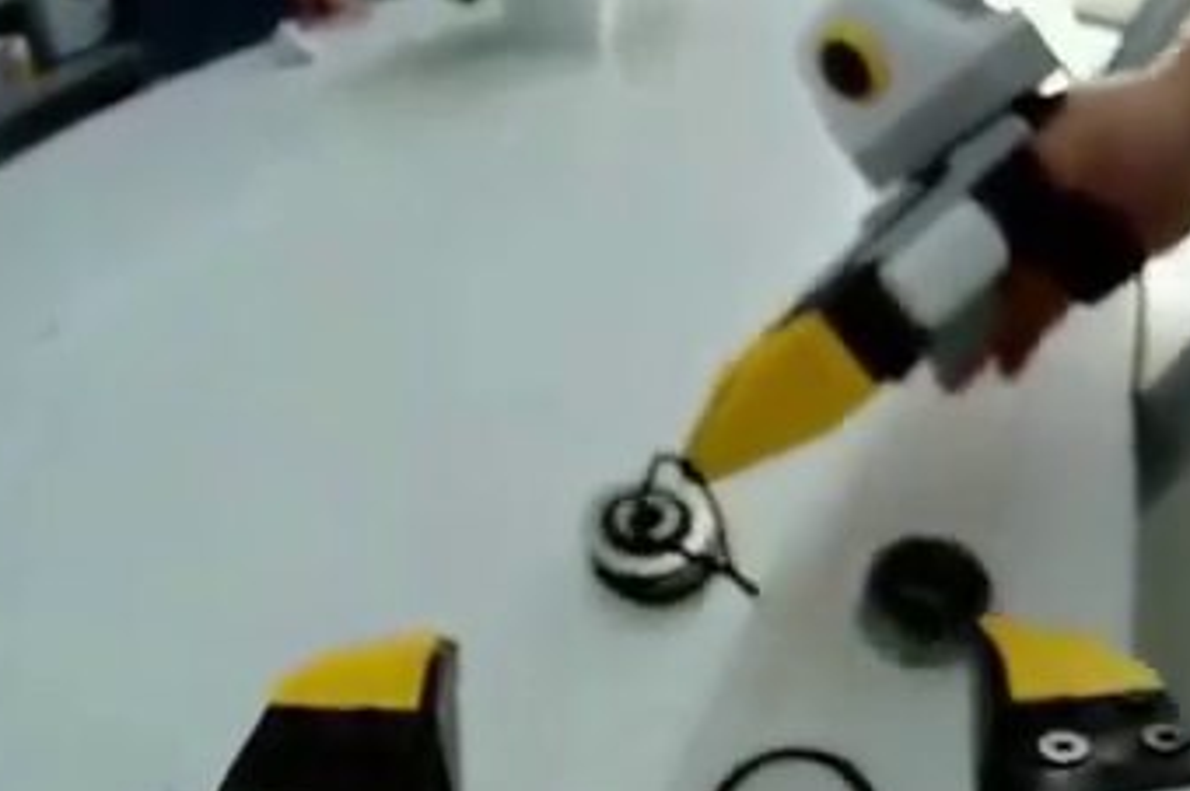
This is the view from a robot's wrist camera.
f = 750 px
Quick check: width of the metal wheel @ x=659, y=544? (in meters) The metal wheel @ x=659, y=544: about 0.035 m.
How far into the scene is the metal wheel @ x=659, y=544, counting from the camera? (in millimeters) The camera is 225 mm from the metal wheel @ x=659, y=544.
